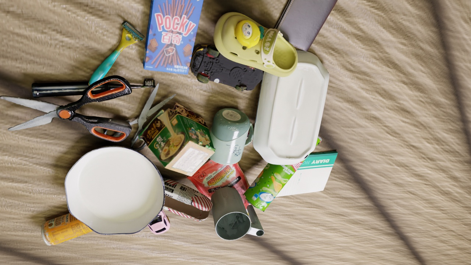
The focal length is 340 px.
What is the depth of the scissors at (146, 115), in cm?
69.9
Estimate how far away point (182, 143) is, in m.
0.649
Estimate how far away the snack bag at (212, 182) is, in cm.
87.3
